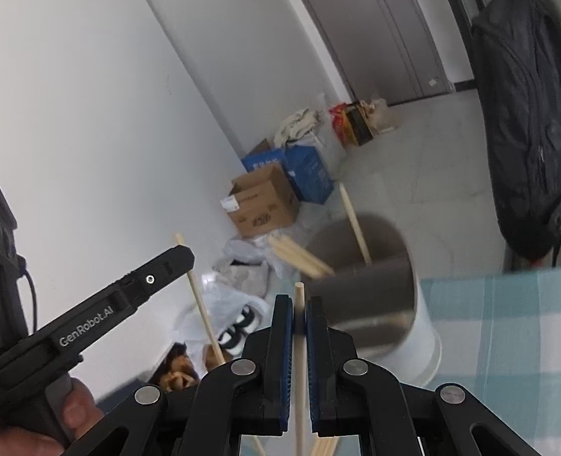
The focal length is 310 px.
What's the distance from my viewpoint to point (204,98)? Give it in feet. Format: JSON

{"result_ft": 4.5}

What's the distance from my viewpoint to point (506,227)? Give it in feet. Format: JSON

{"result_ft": 1.5}

What's the distance from my viewpoint to point (381,311)? Give it in feet. Format: JSON

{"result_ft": 0.9}

What's the distance from my viewpoint to point (276,40)? Give it in feet. Format: JSON

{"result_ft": 6.0}

What's the distance from my viewpoint to point (553,297)? Give it in feet. Format: JSON

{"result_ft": 0.8}

What's the distance from my viewpoint to point (422,167)? Give it in feet. Format: JSON

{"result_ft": 4.5}

I'd like the distance from the camera to point (401,42). Give it in feet. Format: JSON

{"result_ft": 6.3}

Give the 3D distance separating point (401,42) and point (381,311). Give it in feet. Format: JSON

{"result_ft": 7.7}

